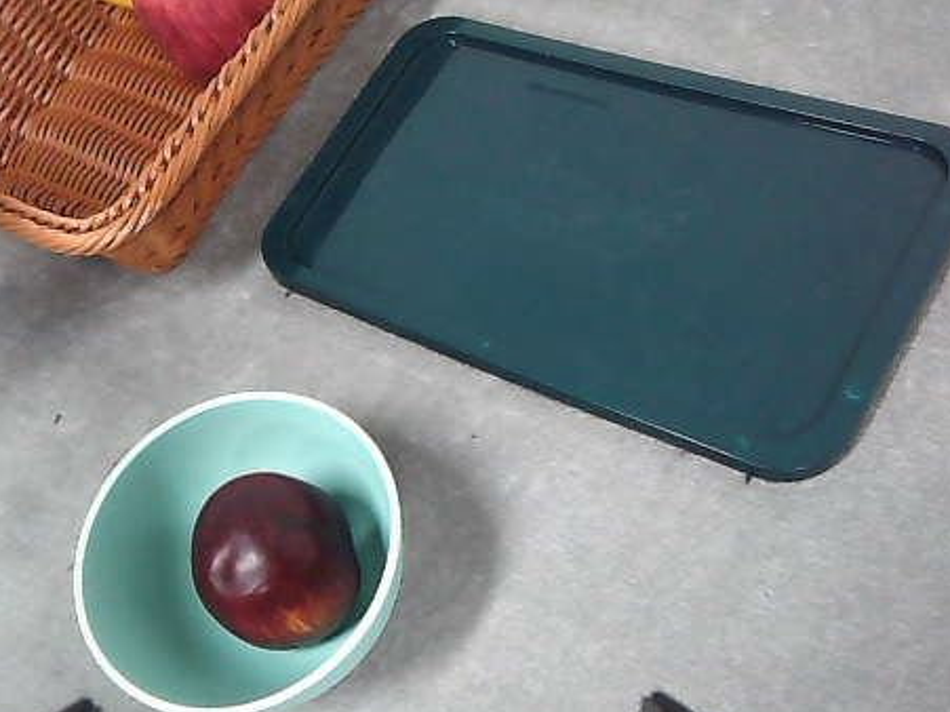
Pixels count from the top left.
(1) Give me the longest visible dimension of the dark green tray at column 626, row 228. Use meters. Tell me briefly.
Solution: The maximum extent of the dark green tray at column 626, row 228 is roughly 0.271 m.
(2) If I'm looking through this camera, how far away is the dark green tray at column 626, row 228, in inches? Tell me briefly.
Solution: The dark green tray at column 626, row 228 sits 15.6 in from the camera.
